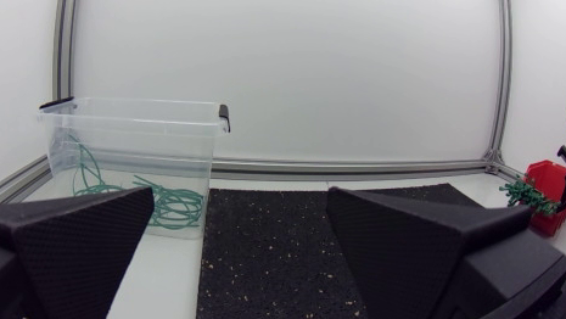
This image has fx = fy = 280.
**Question:** What is the distance between the camera and the spot at (298, 175) in m?
**Answer:** ~0.644 m.

**Question:** Estimate depth: the spot at (471, 118). (Unit: m)
**Answer:** ~0.773 m.

**Question:** I need to know which of the spot at (284, 76) and the spot at (351, 311) is farther from the camera.
**Answer:** The spot at (284, 76).

**Question:** The spot at (380, 80) — depth in m?
**Answer:** ~0.659 m.

**Question:** Need depth of the spot at (295, 245) from the camera. (Unit: m)
**Answer:** ~0.378 m.

